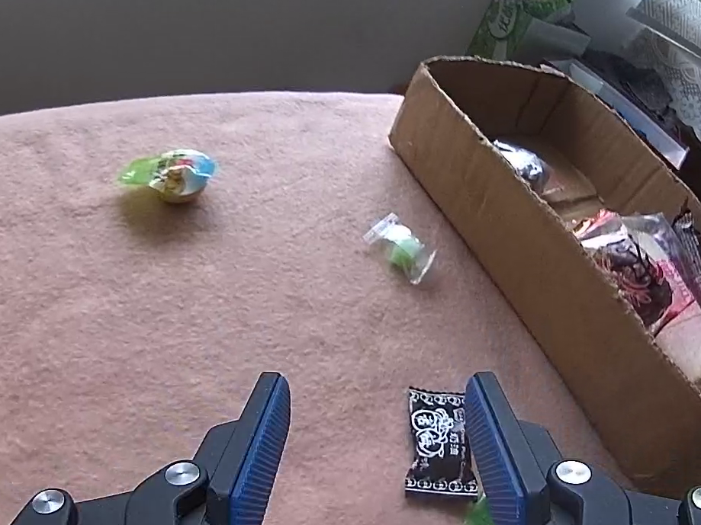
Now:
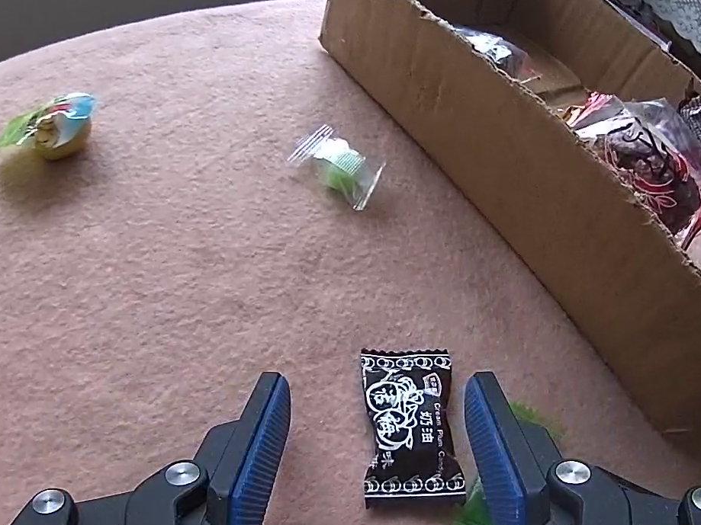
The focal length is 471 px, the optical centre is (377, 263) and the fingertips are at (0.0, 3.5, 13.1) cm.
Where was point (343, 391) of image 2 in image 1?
[393, 414]
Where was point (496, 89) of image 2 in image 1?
[526, 204]
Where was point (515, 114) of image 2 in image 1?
[538, 224]
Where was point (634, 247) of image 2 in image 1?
[614, 330]
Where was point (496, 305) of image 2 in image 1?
[510, 367]
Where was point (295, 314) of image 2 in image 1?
[362, 354]
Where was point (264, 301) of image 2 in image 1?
[340, 342]
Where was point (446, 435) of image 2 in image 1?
[467, 451]
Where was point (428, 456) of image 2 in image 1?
[453, 464]
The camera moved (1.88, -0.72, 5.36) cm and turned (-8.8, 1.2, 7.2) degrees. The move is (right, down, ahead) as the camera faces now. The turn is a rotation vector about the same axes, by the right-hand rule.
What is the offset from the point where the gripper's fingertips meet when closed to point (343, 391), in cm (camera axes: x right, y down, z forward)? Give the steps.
Same point in image 1: (393, 414)
Lens distortion: small
Corrected for the turn = (393, 414) rotated by (8.8, -1.2, -7.2) degrees = (396, 335)
Shift in y = 335 − 391 = -56 px
Pixels from centre = 335 − 263 = 72 px
Depth = (focal length × move down − pixels from centre × move ahead) / shift = (471 × (-0.72) − 72 × 5.36) / (-56) = (-339.12 − 385.92) / (-56) = -725.04 / (-56) = 12.9 cm
Right of the camera = (x − centre x) × depth / focal length = (343 − 377) × 12.9 / 471 = -0.9 cm
Down from the camera = (y − centre y) × depth / focal length = (391 − 263) × 12.9 / 471 = 3.5 cm
From the fingertips = (right, down, depth) − fingertips = (-0.9, 3.5, 12.9) − (0.0, 3.5, 13.1) = (-0.9, 0.0, -0.2) cm
Between the fingers? yes
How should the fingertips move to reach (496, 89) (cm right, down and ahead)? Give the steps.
Same point in image 1: (526, 204)
Lens distortion: too large to triangulate
Depth ≈ 14.5 cm
Right of the camera ≈ 3.9 cm
Down from the camera ≈ -5.8 cm
From the fingertips = (right, down, depth) − fingertips = (3.9, -5.8, 14.5) − (0.0, 3.5, 13.1) = (3.9, -9.3, 1.4) cm
Between the fingers? no
